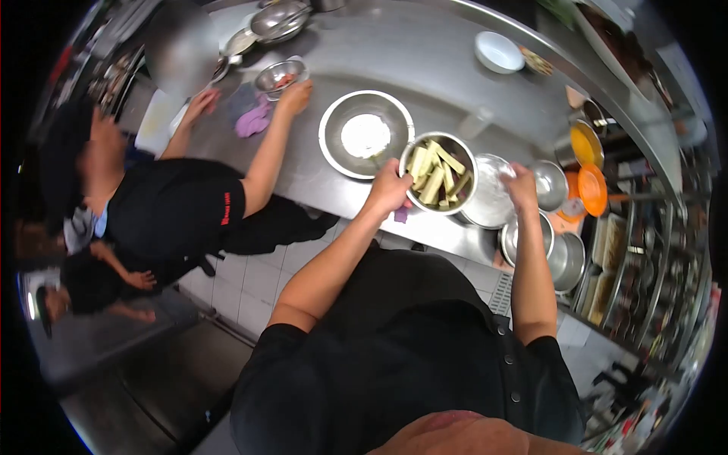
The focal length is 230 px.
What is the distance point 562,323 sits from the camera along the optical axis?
1655 mm

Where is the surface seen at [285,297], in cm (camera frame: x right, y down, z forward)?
(-16.0, 12.3, 39.0)

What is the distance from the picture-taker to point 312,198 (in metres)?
0.69

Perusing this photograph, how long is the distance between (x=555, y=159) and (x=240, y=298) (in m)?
2.25

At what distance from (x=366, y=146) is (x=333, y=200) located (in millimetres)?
188

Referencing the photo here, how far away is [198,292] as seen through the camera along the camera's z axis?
1702mm

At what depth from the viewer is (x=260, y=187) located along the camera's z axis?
1.559 ft

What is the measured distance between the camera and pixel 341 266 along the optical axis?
1.275ft

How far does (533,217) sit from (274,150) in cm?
60.2

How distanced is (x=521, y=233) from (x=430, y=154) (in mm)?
255

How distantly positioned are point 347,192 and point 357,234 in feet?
1.03

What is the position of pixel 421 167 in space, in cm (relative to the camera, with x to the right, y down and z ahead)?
(10.1, -13.1, 46.6)

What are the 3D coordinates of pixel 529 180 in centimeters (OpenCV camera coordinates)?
(33.5, -10.6, 41.0)

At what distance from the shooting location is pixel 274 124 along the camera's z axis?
0.51 m

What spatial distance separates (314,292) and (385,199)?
199 millimetres

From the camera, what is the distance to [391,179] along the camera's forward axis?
0.41 m

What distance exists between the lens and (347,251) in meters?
0.39

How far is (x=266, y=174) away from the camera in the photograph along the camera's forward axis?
1.608 feet
